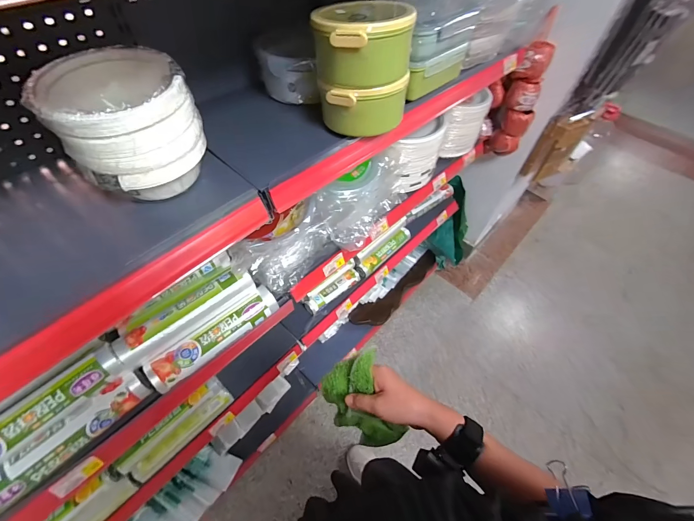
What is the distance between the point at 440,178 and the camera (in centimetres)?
99.3

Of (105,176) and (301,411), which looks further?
(301,411)

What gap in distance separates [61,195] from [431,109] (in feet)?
2.308

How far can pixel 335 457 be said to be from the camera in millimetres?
1194

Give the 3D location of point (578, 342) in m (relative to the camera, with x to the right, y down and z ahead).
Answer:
(1.099, 0.387, 1.496)

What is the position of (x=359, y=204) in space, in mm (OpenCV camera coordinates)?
(29, -130, 728)

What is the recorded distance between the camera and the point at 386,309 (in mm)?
1383

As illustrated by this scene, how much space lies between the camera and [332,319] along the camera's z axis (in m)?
1.020

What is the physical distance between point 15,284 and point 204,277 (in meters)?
0.293

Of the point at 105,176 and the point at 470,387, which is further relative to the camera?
the point at 470,387

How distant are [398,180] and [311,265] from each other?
0.325 metres

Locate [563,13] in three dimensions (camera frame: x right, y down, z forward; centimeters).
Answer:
(68.1, -77.7, 99.3)

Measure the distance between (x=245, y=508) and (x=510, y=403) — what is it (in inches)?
43.29

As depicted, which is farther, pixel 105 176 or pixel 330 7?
pixel 330 7

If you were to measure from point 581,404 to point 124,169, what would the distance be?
1660mm

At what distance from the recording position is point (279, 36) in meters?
0.657

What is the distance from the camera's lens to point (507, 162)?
131.2 centimetres

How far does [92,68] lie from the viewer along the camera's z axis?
0.385 meters

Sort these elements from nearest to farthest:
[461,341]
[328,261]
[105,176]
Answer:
[105,176], [328,261], [461,341]

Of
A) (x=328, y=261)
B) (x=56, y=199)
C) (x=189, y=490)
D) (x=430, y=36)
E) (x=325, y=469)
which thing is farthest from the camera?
(x=325, y=469)

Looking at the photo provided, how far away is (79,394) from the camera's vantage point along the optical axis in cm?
48.4

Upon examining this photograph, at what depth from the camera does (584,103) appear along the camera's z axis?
3.600 feet

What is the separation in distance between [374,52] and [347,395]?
19.67 inches
